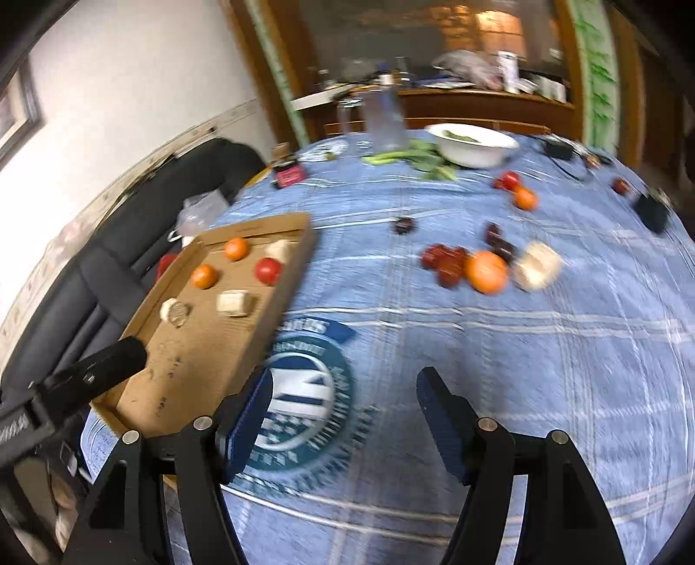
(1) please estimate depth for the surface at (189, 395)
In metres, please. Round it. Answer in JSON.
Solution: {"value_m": 0.21}
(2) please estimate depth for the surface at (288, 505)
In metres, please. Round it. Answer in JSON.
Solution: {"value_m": 0.13}
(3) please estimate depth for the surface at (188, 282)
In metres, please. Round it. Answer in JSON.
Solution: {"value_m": 0.34}
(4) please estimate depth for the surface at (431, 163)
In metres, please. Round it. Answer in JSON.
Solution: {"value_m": 0.38}
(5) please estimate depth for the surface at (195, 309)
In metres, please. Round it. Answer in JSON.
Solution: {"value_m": 0.29}
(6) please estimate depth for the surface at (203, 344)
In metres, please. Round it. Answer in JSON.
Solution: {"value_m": 0.25}
